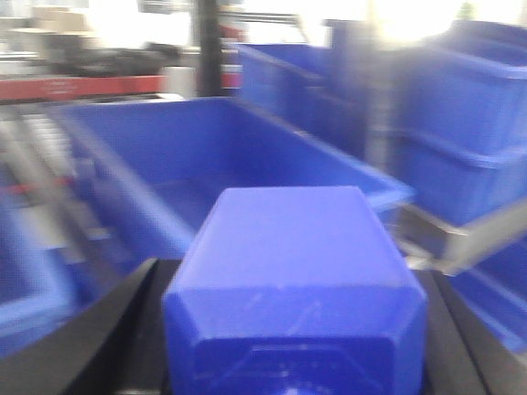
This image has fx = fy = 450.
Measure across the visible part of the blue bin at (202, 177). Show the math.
Real size ≈ 46.0 cm
Edges: (76, 185), (371, 168)
Apparent size = sqrt((371 - 76)^2 + (185 - 168)^2) = 295 px
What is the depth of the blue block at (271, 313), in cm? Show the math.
Real size ≈ 4.2 cm
Edges: (165, 313), (424, 313)
Apparent size = 424 - 165 = 259 px
Depth = focal length * real size / apparent size = 450 * 4.2 / 259 = 7.3 cm
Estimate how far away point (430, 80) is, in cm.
86.0
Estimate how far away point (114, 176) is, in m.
0.55
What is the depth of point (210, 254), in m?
0.09
